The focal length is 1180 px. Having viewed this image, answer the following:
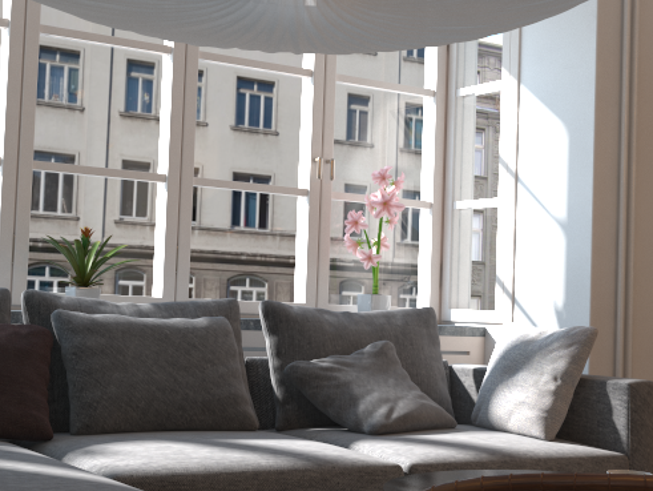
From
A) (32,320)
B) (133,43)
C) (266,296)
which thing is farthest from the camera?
(266,296)

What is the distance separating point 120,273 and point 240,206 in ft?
20.6

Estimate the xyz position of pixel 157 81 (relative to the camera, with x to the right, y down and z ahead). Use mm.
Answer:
(-7859, -7603, 54444)

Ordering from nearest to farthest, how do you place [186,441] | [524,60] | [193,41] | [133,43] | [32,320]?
[193,41], [186,441], [32,320], [133,43], [524,60]

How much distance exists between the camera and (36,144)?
5389 centimetres

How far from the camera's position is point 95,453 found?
3.28 meters

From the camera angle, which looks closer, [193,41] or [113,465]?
[193,41]

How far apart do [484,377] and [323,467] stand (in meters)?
1.25

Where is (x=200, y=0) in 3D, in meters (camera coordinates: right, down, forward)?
(-0.25, -0.49, 2.33)

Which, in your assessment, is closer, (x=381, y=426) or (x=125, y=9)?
(x=125, y=9)

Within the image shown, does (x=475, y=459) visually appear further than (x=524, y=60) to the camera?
No

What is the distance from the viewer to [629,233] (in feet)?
16.0

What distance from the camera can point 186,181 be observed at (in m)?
4.84

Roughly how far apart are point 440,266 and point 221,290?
48.5m

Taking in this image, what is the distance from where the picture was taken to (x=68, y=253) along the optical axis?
14.2 feet

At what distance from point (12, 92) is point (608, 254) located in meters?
2.46

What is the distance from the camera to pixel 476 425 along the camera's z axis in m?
4.45

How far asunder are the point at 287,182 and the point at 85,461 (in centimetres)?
5125

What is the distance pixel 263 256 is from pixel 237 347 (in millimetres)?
49960

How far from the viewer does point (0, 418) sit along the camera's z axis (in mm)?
3443

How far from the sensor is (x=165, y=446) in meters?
3.41

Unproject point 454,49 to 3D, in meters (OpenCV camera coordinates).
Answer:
(0.60, -0.93, 5.59)

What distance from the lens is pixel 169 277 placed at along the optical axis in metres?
4.78
